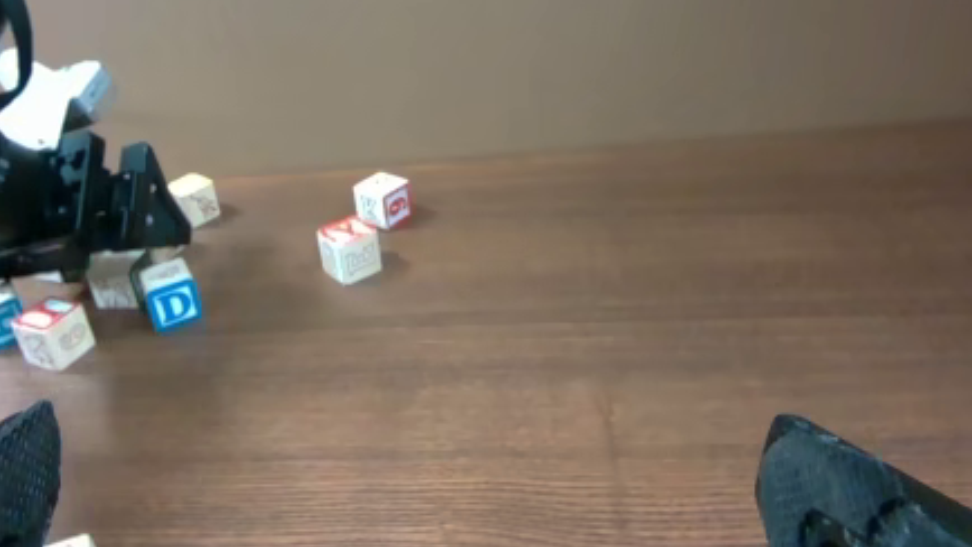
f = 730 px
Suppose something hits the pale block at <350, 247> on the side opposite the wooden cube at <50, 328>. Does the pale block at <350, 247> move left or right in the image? left
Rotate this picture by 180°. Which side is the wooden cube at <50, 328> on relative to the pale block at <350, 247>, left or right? right
